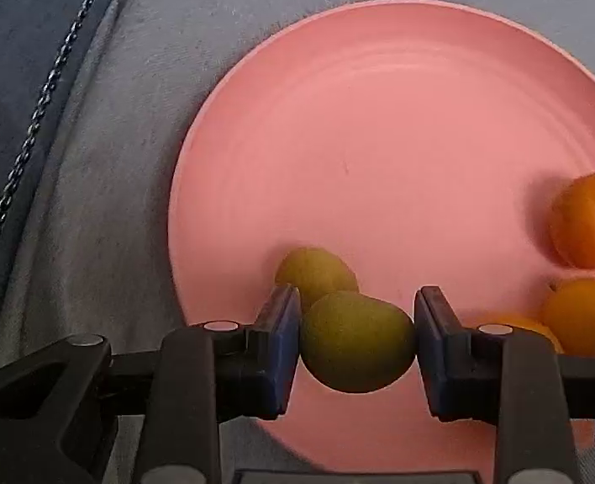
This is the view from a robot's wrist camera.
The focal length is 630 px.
If I'm looking through this camera, how far away is the spot at pixel <442, 328>?
A: 11.5 cm
B: 5.1 cm
C: 7.7 cm
D: 3.4 cm
A
If I'm looking through this camera, how far away is the spot at pixel <368, 235>?
A: 23.6 cm
B: 50.5 cm
A
If I'm looking through this camera, how far away is the spot at pixel <458, 154>?
A: 16.0 cm
B: 24.7 cm
B
If I'm looking through this camera, how far away is the spot at pixel <316, 120>?
A: 8.5 cm
B: 24.6 cm
C: 5.0 cm
D: 14.5 cm
B
If I'm looking through this camera, how far away is the spot at pixel <439, 337>?
A: 34.7 cm
B: 19.8 cm
C: 60.9 cm
D: 11.3 cm
D
If I'm looking through this camera, how far away is the spot at pixel <539, 479>?
A: 6.3 cm
B: 13.1 cm
A
What's the camera's distance to the spot at pixel <482, 385>?
A: 9.9 cm
B: 6.7 cm
A
Distance from the spot at pixel <439, 337> to the spot at pixel <316, 120>?
A: 6.5 cm
B: 15.0 cm
C: 22.7 cm
D: 9.9 cm
B
